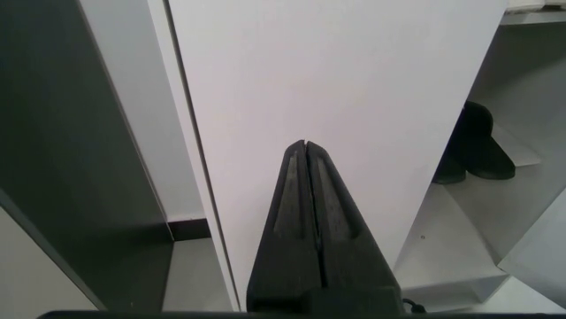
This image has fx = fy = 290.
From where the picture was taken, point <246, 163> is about 290 mm away.
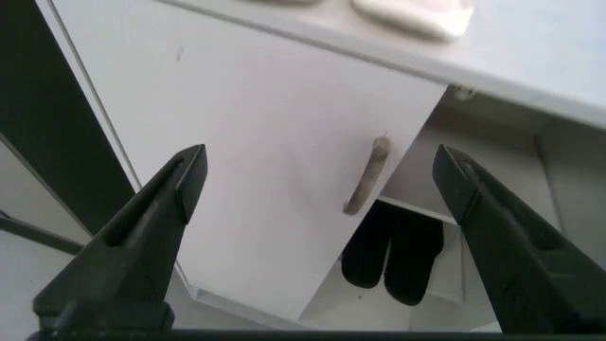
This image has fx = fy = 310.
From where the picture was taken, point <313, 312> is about 702 mm away.
